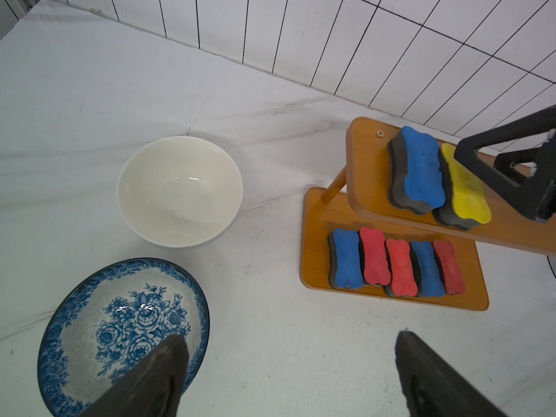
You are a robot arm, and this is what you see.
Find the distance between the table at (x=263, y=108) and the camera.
About 38.7 cm.
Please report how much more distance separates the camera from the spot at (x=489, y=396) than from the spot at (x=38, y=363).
About 12.2 cm.
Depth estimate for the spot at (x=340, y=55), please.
About 40.1 cm.
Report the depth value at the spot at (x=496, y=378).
About 30.5 cm.
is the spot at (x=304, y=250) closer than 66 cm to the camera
Yep.
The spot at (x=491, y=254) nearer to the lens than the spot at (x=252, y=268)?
Nope.
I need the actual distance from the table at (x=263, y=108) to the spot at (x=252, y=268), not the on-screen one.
About 24.4 cm.
